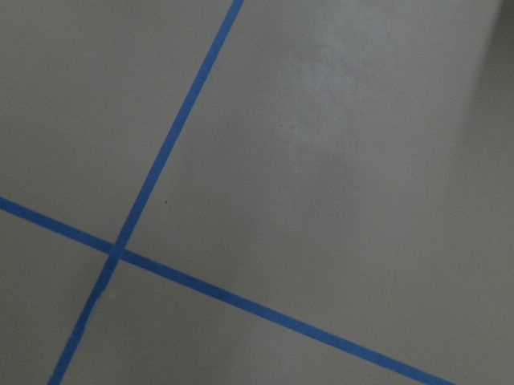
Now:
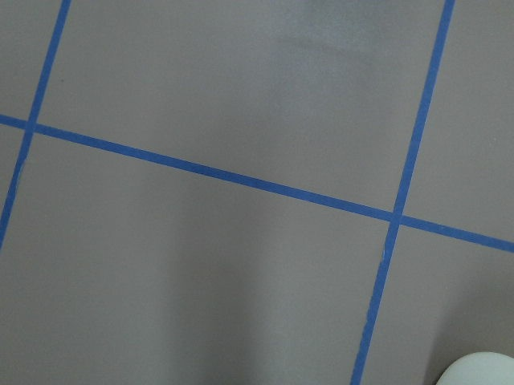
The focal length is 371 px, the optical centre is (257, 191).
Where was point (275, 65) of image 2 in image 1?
[409, 225]
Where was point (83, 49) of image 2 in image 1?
[195, 170]
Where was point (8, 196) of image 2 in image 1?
[72, 336]
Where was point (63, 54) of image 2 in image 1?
[171, 172]
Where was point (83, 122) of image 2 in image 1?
[182, 256]
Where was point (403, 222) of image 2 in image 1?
out of view
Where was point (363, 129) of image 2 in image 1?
[495, 312]
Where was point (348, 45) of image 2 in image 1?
[486, 216]
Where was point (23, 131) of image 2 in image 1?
[107, 256]
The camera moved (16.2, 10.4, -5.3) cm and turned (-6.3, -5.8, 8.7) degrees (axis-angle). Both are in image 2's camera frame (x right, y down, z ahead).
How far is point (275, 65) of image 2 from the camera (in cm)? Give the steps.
Match in image 1: (409, 225)
Lens distortion: small
Without the rotation = (409, 225) rotated by (6.3, 5.8, -8.7) degrees = (455, 157)
Disparity in x = 455 - 275 = 180 px
Pixels from centre = 455 - 257 = 198 px
Depth = (focal length * move right - pixels from centre * move ahead) / disparity = (371 * 16.2 - 198 * (-5.3)) / 180 = (6010.2 - (-1049.4)) / 180 = 7059.6 / 180 = 39.2 cm
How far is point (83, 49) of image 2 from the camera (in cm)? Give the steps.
Match in image 1: (195, 170)
Lens distortion: small
Without the rotation = (195, 170) rotated by (6.3, 5.8, -8.7) degrees = (227, 136)
Disparity in x = 227 - 83 = 144 px
Pixels from centre = 227 - 257 = -30 px
Depth = (focal length * move right - pixels from centre * move ahead) / disparity = (371 * 16.2 - (-30) * (-5.3)) / 144 = (6010.2 - 159) / 144 = 5851.2 / 144 = 40.6 cm
